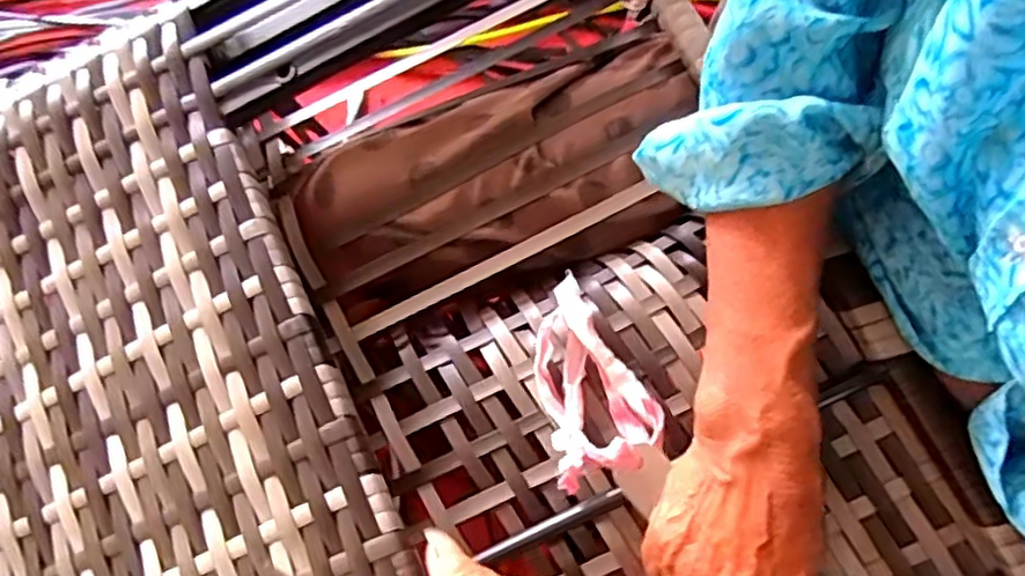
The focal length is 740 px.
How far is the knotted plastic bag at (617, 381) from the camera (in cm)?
38.1
